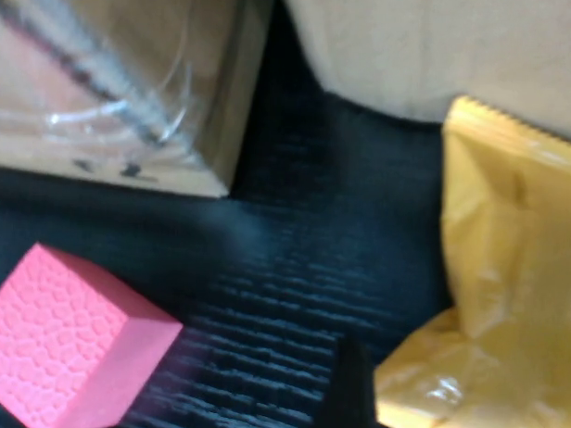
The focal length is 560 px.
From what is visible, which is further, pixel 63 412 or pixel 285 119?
pixel 285 119

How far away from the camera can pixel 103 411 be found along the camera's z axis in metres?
0.168

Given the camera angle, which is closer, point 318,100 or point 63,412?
point 63,412

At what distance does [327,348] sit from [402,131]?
78 mm

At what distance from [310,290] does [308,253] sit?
0.041 ft

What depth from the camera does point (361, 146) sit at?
0.195 meters

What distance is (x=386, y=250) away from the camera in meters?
0.184

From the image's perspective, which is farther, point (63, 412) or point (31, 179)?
point (31, 179)

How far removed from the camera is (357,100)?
19.1cm

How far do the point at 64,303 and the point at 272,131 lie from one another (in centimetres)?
9.1

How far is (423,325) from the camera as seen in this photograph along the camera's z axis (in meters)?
0.176

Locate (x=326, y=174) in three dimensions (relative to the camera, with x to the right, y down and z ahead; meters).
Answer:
(0.014, -0.014, 0.194)

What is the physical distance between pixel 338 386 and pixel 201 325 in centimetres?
10.1

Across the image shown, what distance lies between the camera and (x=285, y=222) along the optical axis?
0.192 metres

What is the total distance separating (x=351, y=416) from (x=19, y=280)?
118mm

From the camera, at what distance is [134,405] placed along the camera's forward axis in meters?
0.183

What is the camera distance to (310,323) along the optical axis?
0.181 meters

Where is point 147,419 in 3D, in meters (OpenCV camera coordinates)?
(-0.044, 0.066, 0.181)

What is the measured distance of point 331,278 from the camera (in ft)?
0.605

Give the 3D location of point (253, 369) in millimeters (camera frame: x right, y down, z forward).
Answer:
(-10, 50, 180)

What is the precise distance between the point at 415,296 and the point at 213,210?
0.074 metres
